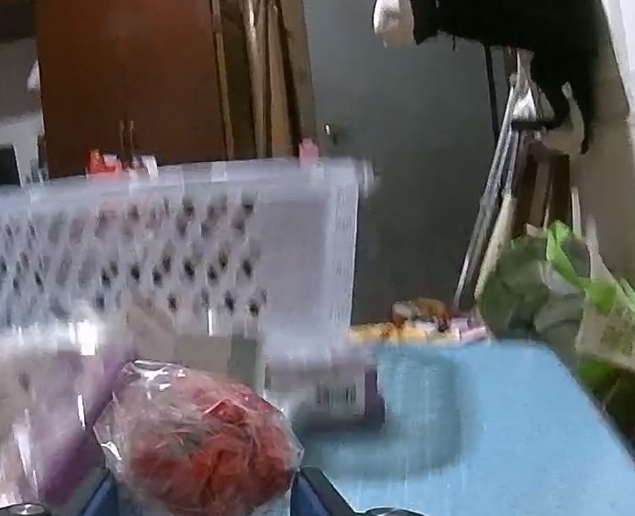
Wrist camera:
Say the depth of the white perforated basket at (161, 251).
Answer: 0.35 meters
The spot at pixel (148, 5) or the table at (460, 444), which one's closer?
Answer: the table at (460, 444)
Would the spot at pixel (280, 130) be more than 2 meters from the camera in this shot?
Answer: yes
